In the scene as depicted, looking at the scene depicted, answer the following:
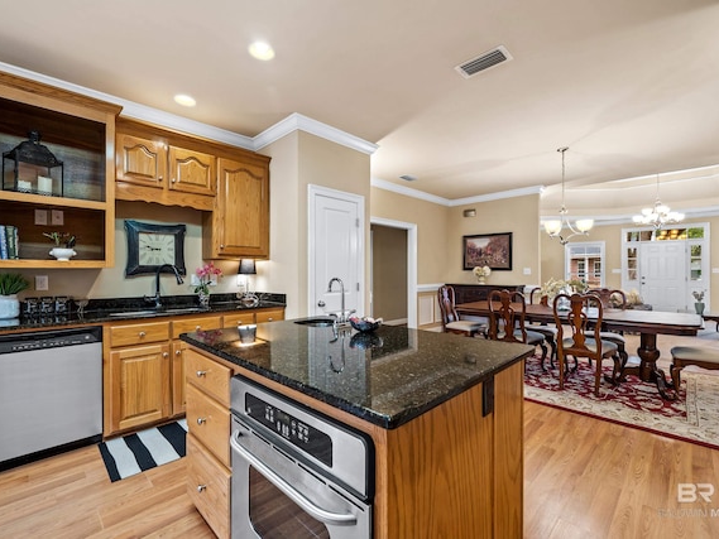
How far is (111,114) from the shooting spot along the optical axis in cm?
266

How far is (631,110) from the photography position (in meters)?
3.15

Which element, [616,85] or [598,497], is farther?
[616,85]

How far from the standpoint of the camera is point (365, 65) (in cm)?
246

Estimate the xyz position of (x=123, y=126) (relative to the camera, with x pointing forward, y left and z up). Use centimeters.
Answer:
(279, 192, 116)

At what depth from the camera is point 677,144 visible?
3945 mm

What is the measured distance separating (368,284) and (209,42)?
2689mm

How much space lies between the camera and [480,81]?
2685mm

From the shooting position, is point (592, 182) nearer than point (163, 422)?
No

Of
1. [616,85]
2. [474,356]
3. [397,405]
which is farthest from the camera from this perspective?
[616,85]

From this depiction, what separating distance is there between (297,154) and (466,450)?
9.63 ft

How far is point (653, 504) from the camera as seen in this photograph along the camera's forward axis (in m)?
1.83

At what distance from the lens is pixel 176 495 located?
1.91 m

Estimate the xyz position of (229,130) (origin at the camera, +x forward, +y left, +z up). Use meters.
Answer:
(3.57, 1.35, 1.44)

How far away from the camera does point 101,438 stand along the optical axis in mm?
2468

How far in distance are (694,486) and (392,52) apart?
318cm

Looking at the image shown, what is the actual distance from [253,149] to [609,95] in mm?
3384

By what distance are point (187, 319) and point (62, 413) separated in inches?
37.6

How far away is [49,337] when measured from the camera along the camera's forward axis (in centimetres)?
225

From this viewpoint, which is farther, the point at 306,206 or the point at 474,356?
the point at 306,206

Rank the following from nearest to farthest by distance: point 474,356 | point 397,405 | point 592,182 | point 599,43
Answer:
point 397,405 < point 474,356 < point 599,43 < point 592,182

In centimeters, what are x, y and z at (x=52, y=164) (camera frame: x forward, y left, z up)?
(270, 242, 83)

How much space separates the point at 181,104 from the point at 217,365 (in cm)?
254
